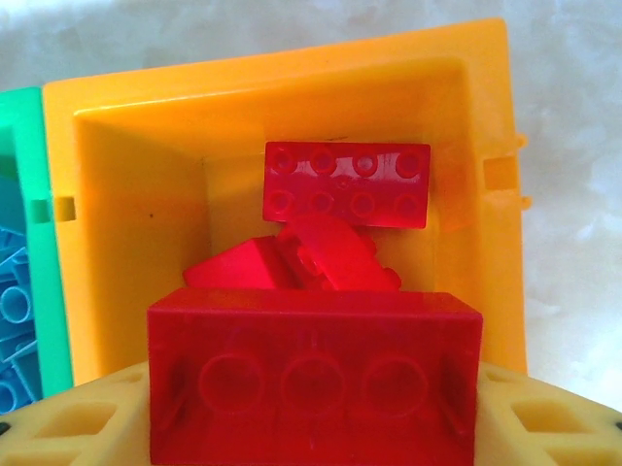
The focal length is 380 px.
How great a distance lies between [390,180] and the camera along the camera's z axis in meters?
0.14

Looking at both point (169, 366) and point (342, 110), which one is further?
point (342, 110)

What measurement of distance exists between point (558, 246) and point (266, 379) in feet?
0.46

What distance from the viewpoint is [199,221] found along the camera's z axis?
0.17 meters

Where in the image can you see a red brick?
[314, 379]

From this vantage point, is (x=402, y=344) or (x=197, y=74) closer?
(x=402, y=344)

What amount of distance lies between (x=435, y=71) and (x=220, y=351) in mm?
78

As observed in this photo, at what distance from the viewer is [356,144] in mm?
144

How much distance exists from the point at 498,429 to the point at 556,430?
1.6 cm

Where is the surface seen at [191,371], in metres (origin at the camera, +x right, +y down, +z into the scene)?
(-0.021, 0.024, 0.068)

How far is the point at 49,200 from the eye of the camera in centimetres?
10.6

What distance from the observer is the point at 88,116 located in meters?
0.10

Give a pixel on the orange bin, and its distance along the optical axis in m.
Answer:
(136, 214), 0.122 m

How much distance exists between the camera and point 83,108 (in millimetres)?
101

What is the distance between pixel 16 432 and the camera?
0.06 m

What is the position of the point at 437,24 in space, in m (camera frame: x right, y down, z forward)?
(0.053, -0.089, 0.158)

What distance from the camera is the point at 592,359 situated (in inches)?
6.09

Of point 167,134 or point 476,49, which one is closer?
point 476,49

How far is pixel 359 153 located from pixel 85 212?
9.2cm
